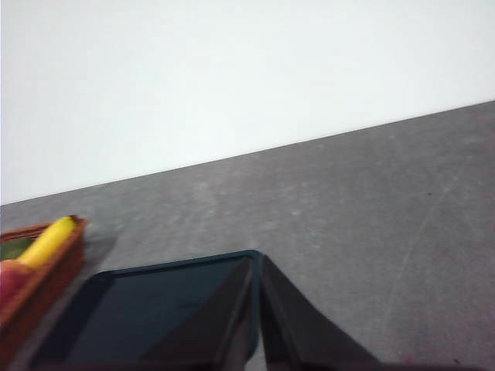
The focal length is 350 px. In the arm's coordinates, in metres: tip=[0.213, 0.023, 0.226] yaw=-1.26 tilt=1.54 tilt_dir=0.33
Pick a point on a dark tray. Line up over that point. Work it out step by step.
Dark tray: at (147, 309)
Spot straight below the gripper: below the image
Gap right in the image ≈ -0.194 m
Gap up in the image ≈ 0.228 m
Image right, in the arm's axes = (cos(yaw), sin(yaw)) = (cos(-1.26), sin(-1.26)) = (0.306, -0.952)
Image up, in the arm's axes = (-sin(yaw), cos(yaw)) = (0.952, 0.306)
Move = gap right × image right + gap up × image up = -0.194 × (0.306, -0.952) + 0.228 × (0.952, 0.306) = (0.158, 0.254) m
Goal = tip + move = (0.213, 0.023) + (0.158, 0.254) = (0.371, 0.277) m
Length of the move = √(0.158² + 0.254²) = 0.299 m
Already lined up (within 0.02 m)? 0.299 ≥ 0.02, so no
